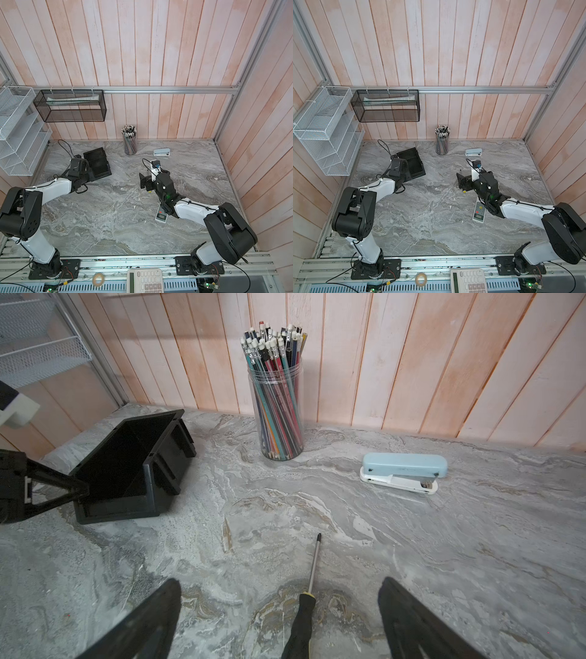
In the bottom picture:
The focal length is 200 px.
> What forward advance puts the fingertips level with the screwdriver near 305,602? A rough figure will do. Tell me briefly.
About 68mm, forward only.
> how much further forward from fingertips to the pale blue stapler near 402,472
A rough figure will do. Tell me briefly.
About 196mm along the axis.
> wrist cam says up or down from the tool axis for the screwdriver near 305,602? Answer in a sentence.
That's a move down.
